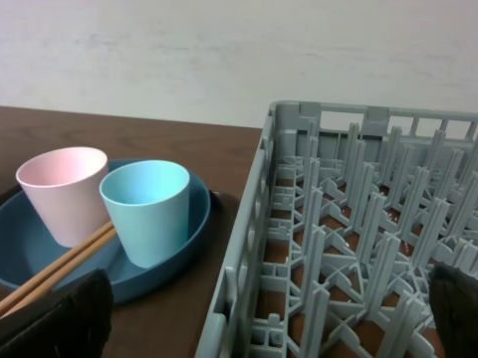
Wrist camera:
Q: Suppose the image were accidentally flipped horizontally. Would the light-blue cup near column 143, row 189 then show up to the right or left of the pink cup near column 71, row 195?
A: Left.
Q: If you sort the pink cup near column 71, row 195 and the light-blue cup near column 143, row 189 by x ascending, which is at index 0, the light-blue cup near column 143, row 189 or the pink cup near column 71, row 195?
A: The pink cup.
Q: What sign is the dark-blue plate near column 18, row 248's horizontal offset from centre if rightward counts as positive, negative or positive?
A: Negative.
